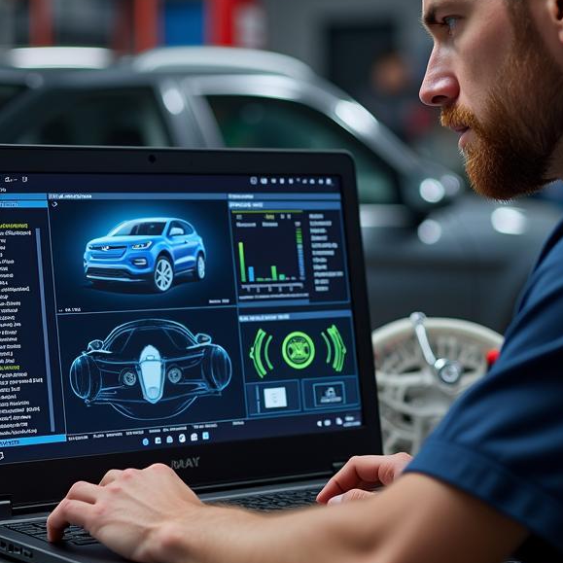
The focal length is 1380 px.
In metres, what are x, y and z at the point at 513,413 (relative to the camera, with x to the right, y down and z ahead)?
(0.19, 0.11, 1.14)

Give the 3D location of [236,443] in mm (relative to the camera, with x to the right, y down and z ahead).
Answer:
(-59, 213, 1813)

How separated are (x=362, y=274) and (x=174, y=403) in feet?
1.17

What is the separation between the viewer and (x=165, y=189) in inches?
71.6

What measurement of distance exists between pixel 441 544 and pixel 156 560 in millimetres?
373

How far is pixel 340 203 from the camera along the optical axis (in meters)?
1.98

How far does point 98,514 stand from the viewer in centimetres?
146

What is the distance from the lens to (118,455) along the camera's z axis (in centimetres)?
170

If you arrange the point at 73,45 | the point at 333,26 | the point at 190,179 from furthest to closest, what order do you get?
1. the point at 333,26
2. the point at 73,45
3. the point at 190,179

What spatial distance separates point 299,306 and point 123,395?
0.30 metres

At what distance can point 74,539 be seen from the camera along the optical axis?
1.53m

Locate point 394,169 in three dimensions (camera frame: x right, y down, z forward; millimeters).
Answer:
(407, -403, 4977)

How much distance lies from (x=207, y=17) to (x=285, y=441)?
1055cm

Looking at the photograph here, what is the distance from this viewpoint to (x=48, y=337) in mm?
1664

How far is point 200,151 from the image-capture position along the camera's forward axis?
1840 millimetres

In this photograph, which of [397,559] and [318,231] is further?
[318,231]

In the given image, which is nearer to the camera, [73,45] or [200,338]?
[200,338]

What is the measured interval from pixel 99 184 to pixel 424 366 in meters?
0.88

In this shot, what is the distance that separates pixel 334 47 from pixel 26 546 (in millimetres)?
16526

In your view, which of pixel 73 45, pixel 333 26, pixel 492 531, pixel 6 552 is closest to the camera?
pixel 492 531

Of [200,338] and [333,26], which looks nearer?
[200,338]

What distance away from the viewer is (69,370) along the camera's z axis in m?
1.67

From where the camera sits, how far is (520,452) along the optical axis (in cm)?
112
